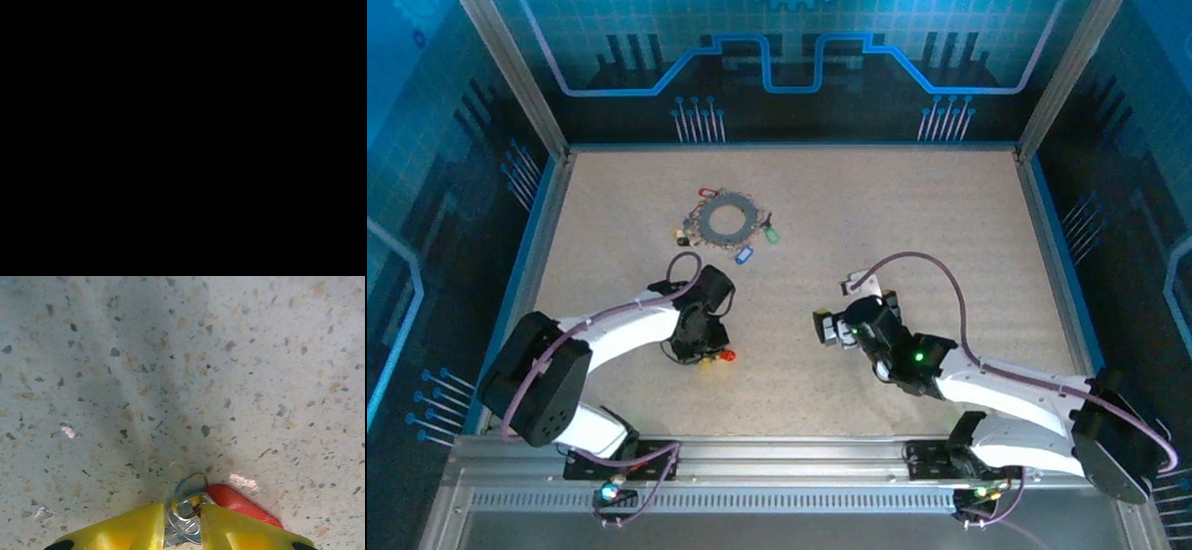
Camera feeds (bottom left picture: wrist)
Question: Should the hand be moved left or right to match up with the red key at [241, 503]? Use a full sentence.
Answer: Compared with the jaws, the red key at [241, 503] is off to the right.

